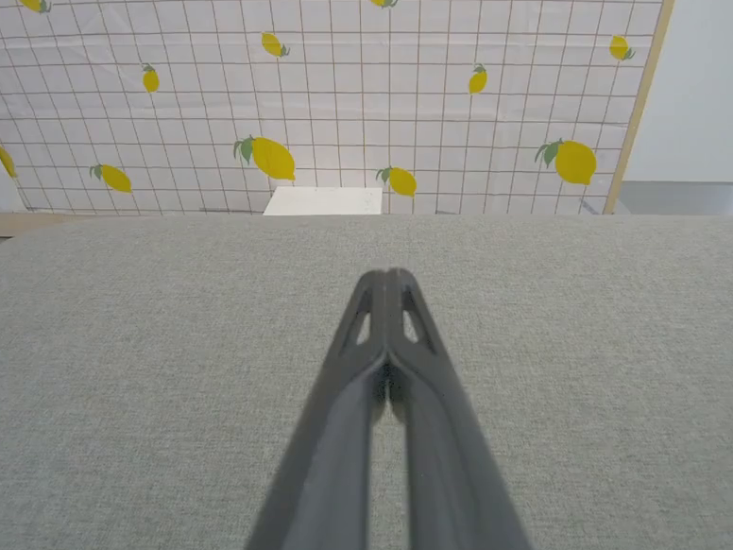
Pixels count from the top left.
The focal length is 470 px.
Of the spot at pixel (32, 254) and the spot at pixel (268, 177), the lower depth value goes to the spot at pixel (32, 254).
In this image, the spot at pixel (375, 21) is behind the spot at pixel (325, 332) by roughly 46.8 cm.
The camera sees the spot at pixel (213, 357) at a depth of 28.2 cm.
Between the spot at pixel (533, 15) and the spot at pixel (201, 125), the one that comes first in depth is the spot at pixel (533, 15).
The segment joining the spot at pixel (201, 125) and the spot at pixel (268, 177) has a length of 16.0 cm.
